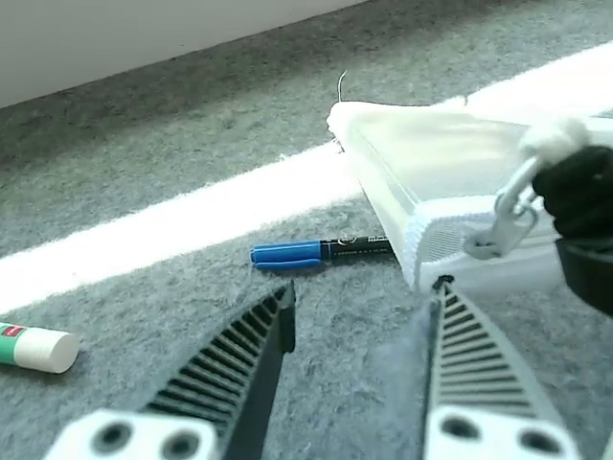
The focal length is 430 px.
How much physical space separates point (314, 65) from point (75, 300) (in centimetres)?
27.7

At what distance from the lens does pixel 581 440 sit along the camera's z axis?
7.07 inches

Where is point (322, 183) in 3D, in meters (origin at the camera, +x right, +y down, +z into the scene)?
(0.011, -0.031, 0.293)

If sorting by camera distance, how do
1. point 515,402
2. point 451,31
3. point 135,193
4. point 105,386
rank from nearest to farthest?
point 515,402 → point 105,386 → point 135,193 → point 451,31

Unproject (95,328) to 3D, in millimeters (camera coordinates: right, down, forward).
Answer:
(-114, 54, 236)

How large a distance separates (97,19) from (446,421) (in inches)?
17.02

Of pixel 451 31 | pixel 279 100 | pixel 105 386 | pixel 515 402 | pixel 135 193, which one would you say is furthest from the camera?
pixel 451 31

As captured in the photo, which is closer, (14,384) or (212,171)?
(14,384)

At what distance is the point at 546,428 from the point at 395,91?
0.323 m

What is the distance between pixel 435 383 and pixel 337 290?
0.508 ft

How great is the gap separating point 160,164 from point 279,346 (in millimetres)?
243

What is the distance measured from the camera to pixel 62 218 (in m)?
0.295

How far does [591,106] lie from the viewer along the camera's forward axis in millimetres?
320

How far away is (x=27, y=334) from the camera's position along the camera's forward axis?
0.217 m

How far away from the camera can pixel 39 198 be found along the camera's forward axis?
1.018 ft

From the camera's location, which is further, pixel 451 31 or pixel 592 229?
pixel 451 31

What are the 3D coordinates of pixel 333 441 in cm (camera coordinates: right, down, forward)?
(1.2, 9.2, 18.8)

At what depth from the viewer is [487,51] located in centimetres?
38.2

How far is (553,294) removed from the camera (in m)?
0.224

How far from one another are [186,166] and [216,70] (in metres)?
0.133

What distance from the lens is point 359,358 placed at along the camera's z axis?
211 mm

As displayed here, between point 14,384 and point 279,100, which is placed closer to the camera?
point 14,384

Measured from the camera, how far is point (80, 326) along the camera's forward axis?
9.38 inches
